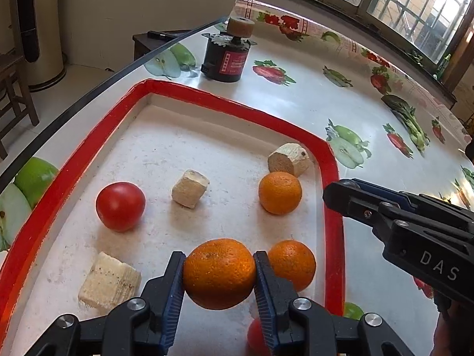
In the horizontal range covered by the beige block at pixel (192, 185) and the small red fruit at pixel (120, 204), is the small red fruit at pixel (120, 204) at the right or left end?
A: right
B: left
Answer: B
From the camera's view, a person staring at the beige block at pixel (192, 185) hears 'look at the small red fruit at pixel (120, 204)'. Which way do they turn, left or right?
A: right
B: left
Answer: B
